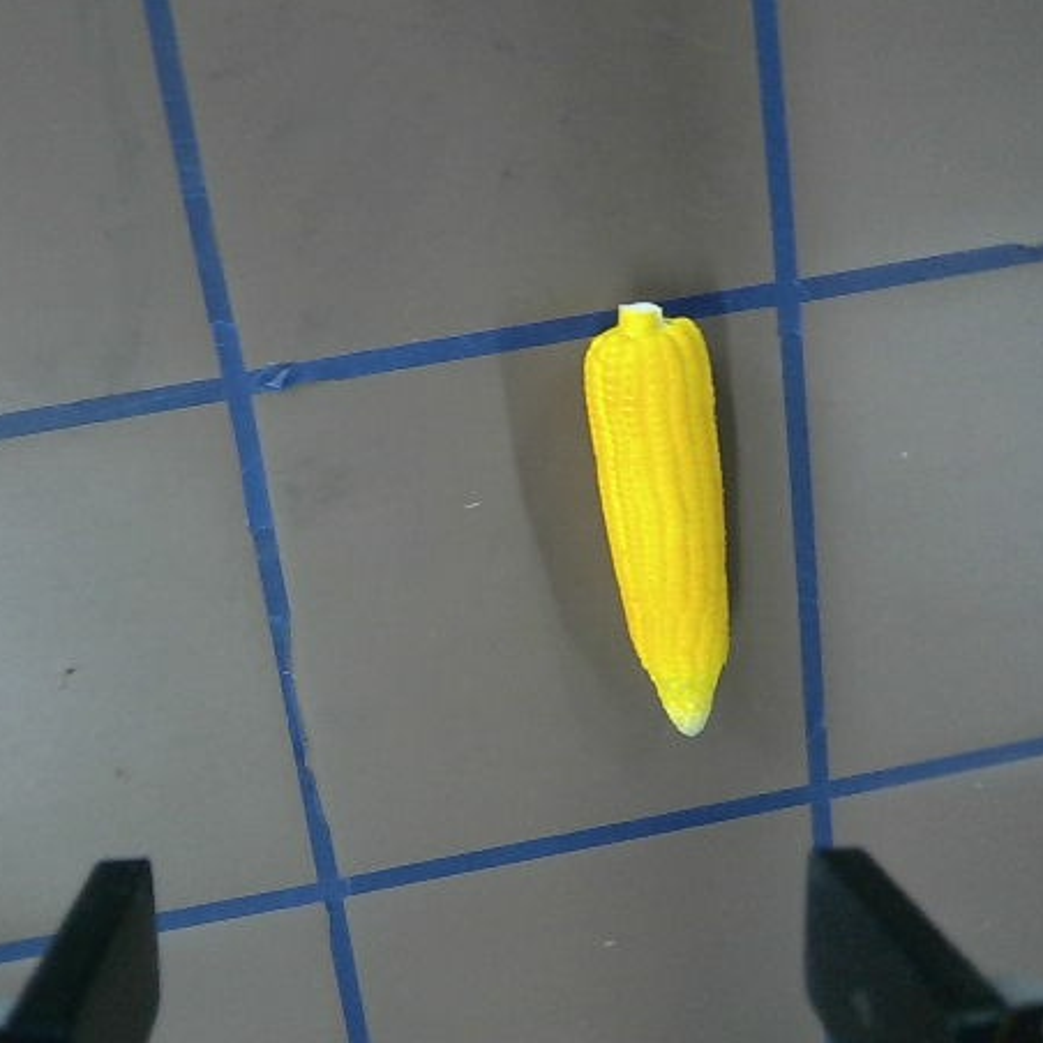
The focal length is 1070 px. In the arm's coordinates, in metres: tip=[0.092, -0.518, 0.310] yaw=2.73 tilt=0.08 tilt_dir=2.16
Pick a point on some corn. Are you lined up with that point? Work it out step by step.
Corn: at (649, 374)
Going straight down, the gripper lands at: (383, 526)
Gap right in the image ≈ 0.101 m
Gap up in the image ≈ 0.065 m
Image right, in the arm's axes = (cos(yaw), sin(yaw)) = (cos(2.73), sin(2.73)) = (-0.916, 0.400)
Image up, in the arm's axes = (-sin(yaw), cos(yaw)) = (-0.400, -0.916)
Move = gap right × image right + gap up × image up = 0.101 × (-0.916, 0.400) + 0.065 × (-0.400, -0.916) = (-0.119, -0.019) m
Goal = tip + move = (0.092, -0.518) + (-0.119, -0.019) = (-0.027, -0.537) m
Distance to move = √((-0.119)² + (-0.019)²) = 0.121 m
Lined up (within 0.02 m)? 0.121 ≥ 0.02, so no
